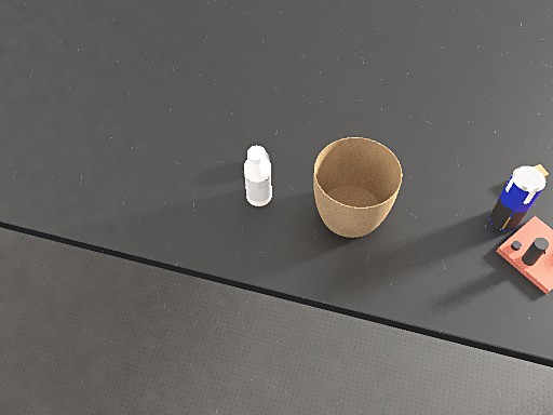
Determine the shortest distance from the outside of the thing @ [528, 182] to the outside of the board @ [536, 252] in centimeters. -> Approx. 0.6 cm.
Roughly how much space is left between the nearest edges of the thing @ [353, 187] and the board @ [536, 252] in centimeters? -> Approx. 20.1 cm.
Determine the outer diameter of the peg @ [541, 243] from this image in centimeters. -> Approx. 2.3 cm.
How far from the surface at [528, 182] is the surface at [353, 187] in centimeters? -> Approx. 30.6 cm.
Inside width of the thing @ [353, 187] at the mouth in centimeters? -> Approx. 14.3 cm.
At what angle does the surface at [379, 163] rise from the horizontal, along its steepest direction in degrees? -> Approx. 86°.
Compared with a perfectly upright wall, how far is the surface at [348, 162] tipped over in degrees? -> Approx. 7°.
